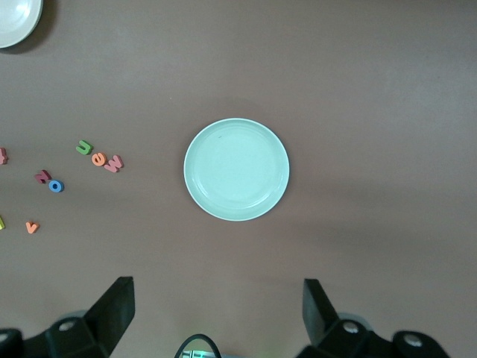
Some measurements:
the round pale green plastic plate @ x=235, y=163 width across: 20 centimetres
